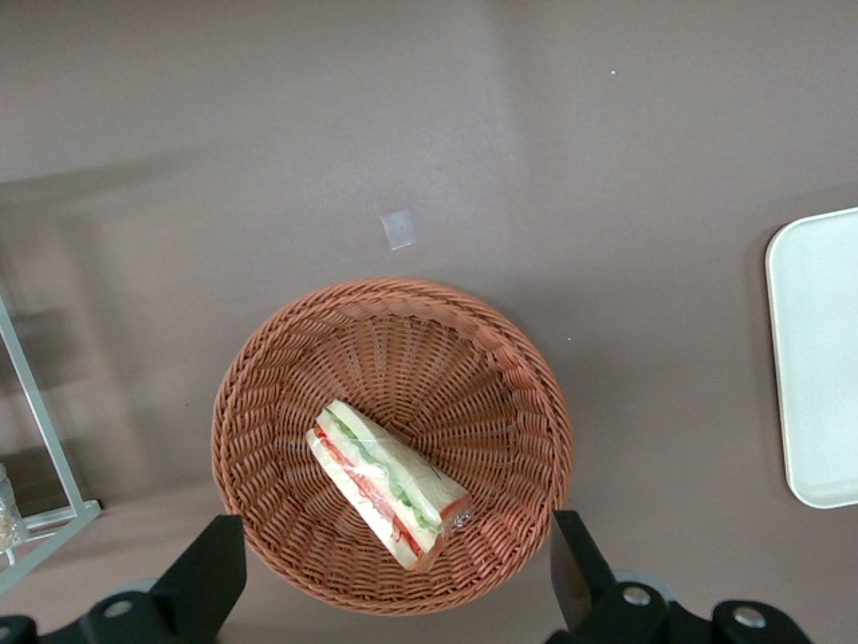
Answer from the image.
Q: Holding which one near the lens would still let the robot see more of the scene, the sandwich or the basket seen at (412, 352)?
A: the sandwich
Q: Would the sandwich overhang the gripper more than the basket seen at (412, 352) does?
A: no
